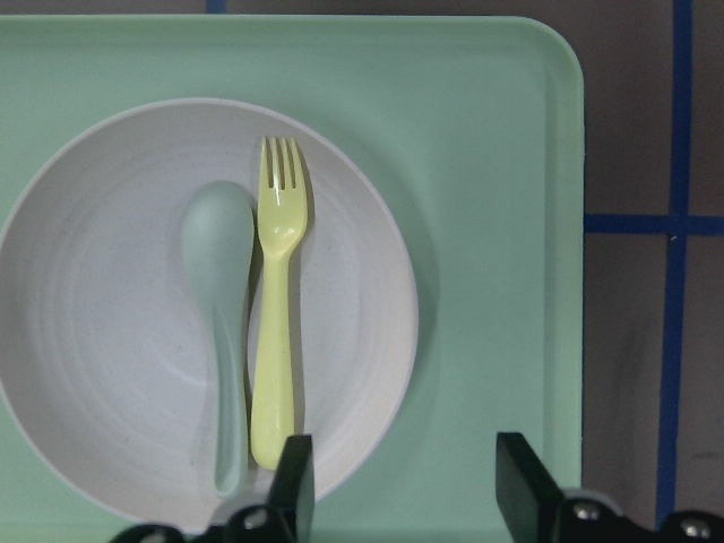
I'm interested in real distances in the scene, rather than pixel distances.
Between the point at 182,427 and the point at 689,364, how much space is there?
259 mm

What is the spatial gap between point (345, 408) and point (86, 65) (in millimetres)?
218

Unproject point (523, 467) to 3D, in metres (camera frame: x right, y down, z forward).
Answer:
(0.040, 0.049, 0.132)

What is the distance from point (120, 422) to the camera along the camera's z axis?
0.263 meters

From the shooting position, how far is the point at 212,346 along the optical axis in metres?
0.260

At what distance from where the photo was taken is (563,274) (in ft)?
0.871

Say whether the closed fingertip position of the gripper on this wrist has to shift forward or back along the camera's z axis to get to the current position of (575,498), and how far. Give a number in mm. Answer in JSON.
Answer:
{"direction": "back", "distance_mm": 46}

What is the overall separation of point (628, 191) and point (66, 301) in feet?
0.950

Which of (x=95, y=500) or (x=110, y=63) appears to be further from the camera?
(x=110, y=63)

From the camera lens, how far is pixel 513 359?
267 millimetres

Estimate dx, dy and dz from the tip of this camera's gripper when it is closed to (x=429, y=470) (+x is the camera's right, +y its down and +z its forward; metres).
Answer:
(0.021, 0.042, 0.106)

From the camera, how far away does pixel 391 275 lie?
25.0 cm

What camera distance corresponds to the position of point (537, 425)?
0.876ft

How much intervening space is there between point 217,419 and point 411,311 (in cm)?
10.9

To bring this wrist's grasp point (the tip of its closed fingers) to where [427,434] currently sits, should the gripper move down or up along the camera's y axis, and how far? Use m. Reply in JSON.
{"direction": "down", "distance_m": 0.024}

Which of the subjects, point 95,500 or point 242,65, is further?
point 242,65

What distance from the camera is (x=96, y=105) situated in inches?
10.52

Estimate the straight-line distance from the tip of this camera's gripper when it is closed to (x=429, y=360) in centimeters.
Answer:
11.0

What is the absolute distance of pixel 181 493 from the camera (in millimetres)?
258

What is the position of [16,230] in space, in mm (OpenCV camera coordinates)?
(-160, -20, 241)

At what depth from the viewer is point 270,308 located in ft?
0.834

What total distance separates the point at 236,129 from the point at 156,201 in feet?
0.182

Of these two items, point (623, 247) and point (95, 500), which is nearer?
point (95, 500)

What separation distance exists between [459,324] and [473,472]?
0.076 metres

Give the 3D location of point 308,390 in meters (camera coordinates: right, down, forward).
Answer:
(-0.028, 0.059, 0.264)
